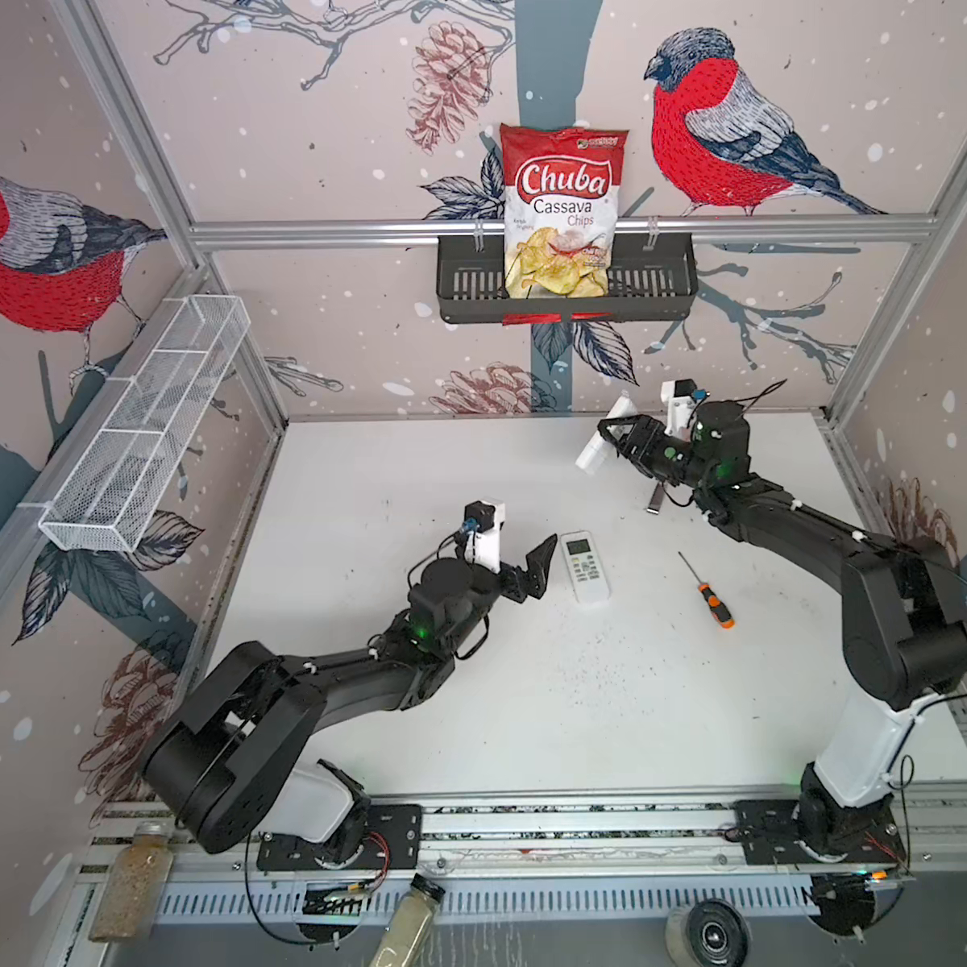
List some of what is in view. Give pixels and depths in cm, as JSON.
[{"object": "orange black screwdriver", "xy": [720, 613], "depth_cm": 92.3}, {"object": "red cassava chips bag", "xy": [562, 187], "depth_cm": 84.3}, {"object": "black wire basket shelf", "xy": [654, 278], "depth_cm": 96.5}, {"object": "white mesh wire tray", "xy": [106, 504], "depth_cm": 70.9}]
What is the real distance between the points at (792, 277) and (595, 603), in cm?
67.4
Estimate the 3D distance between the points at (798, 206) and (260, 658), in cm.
99.5
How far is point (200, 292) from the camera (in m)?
0.952
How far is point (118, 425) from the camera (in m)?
0.750
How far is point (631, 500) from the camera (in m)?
1.084
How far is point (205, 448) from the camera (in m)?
1.028
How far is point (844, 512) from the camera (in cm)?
108.4
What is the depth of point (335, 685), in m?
0.514
